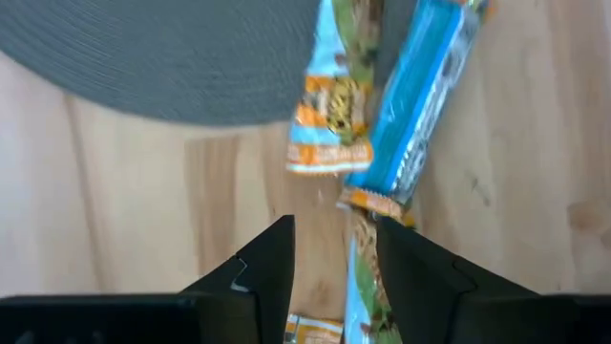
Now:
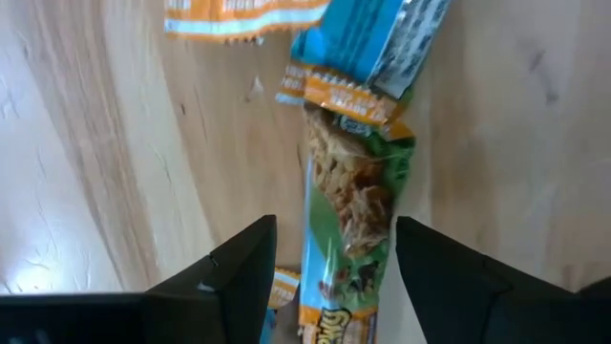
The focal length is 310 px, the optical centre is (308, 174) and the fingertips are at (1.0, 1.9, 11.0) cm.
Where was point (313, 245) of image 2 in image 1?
[356, 294]
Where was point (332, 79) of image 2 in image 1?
[370, 191]
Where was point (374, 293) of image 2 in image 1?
[398, 334]
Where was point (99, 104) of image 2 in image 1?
[222, 204]
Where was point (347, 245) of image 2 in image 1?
[379, 293]
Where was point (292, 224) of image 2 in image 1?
[338, 286]
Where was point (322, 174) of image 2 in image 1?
[363, 246]
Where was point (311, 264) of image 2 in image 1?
[354, 310]
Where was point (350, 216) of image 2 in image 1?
[381, 273]
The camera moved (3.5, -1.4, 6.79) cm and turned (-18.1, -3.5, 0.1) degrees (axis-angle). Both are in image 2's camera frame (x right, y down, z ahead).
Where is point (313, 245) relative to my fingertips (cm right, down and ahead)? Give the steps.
In image 1: (356, 294)
Lens distortion: small
Corrected for the turn = (356, 294) rotated by (18.1, 3.5, -0.1) degrees = (372, 191)
Shift in x = 372 − 313 = 59 px
Pixels from centre = 372 − 308 = 64 px
Depth = (focal length × move right − pixels from centre × move ahead) ÷ shift = (310 × 3.5 − 64 × 6.79) ÷ 59 = (1085 − 434.56) ÷ 59 = 650.44 ÷ 59 = 11.0 cm
Right of the camera = (x − centre x) × depth ÷ focal length = (313 − 308) × 11.0 ÷ 310 = 0.2 cm
Down from the camera = (y − centre y) × depth ÷ focal length = (245 − 174) × 11.0 ÷ 310 = 2.5 cm
Offset = (right, down, depth) − fingertips = (0.2, 2.5, 11.0) − (1.0, 1.9, 11.0) = (-0.8, 0.6, 0.0) cm
Between the fingers? yes
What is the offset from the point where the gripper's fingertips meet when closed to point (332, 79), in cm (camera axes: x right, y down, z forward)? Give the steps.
In image 1: (370, 191)
Lens distortion: small
Corrected for the turn = (370, 191) rotated by (18.1, 3.5, -0.1) degrees = (393, 91)
Shift in x = 393 − 332 = 61 px
Pixels from centre = 393 − 308 = 85 px
Depth = (focal length × move right − pixels from centre × move ahead) ÷ shift = (310 × 3.5 − 85 × 6.79) ÷ 61 = (1085 − 577.15) ÷ 61 = 507.85 ÷ 61 = 8.3 cm
Right of the camera = (x − centre x) × depth ÷ focal length = (332 − 308) × 8.3 ÷ 310 = 0.6 cm
Down from the camera = (y − centre y) × depth ÷ focal length = (79 − 174) × 8.3 ÷ 310 = -2.5 cm
Offset = (right, down, depth) − fingertips = (0.6, -2.5, 8.3) − (1.0, 1.9, 11.0) = (-0.4, -4.4, -2.7) cm
Between the fingers? no
